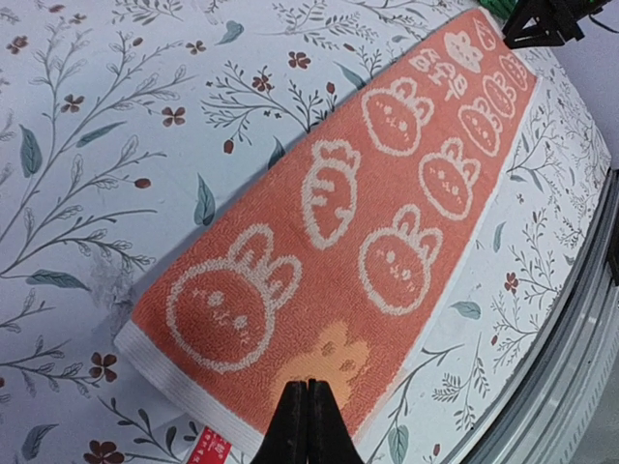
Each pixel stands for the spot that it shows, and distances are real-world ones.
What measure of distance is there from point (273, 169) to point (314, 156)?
0.083 ft

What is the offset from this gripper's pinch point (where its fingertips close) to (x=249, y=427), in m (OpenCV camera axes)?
(-0.027, 0.042, 0.040)

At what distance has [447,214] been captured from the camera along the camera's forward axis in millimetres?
205

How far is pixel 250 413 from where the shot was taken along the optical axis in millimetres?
135

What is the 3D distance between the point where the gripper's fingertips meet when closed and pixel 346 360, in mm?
69

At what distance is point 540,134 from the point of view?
0.30 metres

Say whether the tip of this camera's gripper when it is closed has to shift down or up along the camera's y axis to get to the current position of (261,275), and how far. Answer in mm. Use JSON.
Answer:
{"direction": "up", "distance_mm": 29}

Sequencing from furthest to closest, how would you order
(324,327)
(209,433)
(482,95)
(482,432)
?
(482,95) > (482,432) > (324,327) > (209,433)

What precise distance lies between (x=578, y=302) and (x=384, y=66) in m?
0.31

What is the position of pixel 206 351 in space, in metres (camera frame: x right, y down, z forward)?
(-0.045, 0.055, 0.135)

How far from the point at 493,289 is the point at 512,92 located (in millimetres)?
223

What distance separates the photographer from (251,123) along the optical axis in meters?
0.18

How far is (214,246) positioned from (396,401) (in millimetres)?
131

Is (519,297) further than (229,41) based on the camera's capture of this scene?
Yes

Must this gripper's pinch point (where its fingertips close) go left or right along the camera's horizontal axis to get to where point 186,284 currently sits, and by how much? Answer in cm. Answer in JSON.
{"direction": "left", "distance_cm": 5.4}

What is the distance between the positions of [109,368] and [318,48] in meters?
0.23

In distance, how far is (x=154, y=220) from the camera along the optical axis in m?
0.15

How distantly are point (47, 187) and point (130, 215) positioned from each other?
50 millimetres

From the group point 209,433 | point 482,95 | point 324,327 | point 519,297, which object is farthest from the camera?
point 482,95

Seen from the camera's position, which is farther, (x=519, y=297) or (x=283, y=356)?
(x=519, y=297)

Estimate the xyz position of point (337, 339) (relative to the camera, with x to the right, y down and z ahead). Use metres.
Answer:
(0.015, 0.056, 0.158)

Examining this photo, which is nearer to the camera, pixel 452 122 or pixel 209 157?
pixel 209 157

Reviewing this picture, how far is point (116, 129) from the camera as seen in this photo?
0.15 metres

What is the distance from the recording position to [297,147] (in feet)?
0.58

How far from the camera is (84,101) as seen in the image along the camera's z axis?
0.15 m

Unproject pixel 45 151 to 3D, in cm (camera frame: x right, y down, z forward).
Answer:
(-13.7, -4.0, 13.3)

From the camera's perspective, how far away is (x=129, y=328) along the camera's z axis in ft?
0.41
